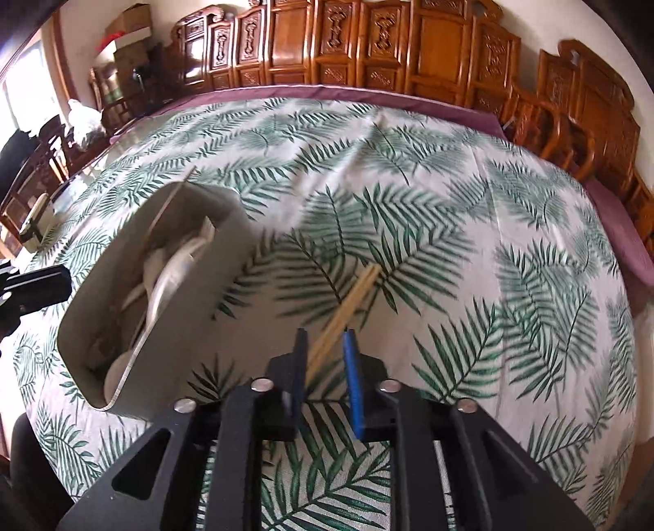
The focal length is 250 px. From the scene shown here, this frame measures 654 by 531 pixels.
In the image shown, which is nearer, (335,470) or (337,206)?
(335,470)

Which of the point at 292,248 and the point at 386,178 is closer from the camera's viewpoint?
the point at 292,248

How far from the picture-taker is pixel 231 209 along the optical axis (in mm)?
207

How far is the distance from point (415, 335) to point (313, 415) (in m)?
0.094

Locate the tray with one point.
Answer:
[97, 310]

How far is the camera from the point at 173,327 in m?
0.147

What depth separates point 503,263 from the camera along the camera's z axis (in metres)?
0.209

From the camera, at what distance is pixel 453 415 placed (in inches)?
2.54

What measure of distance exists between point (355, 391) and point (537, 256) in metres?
0.274

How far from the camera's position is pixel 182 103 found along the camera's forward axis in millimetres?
1057

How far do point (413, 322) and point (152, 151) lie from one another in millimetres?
593

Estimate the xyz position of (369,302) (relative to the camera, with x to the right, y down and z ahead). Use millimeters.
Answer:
(34, 21, 194)

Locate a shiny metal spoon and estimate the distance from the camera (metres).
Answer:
(168, 282), 0.177 metres

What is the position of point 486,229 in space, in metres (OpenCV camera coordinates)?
(0.179, -0.051, 0.235)

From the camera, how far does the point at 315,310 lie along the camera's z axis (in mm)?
193

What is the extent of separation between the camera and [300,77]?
0.951 meters

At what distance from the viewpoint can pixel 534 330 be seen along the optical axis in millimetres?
168

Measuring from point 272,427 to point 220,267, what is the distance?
0.149 metres

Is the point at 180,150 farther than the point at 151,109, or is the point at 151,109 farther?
the point at 151,109
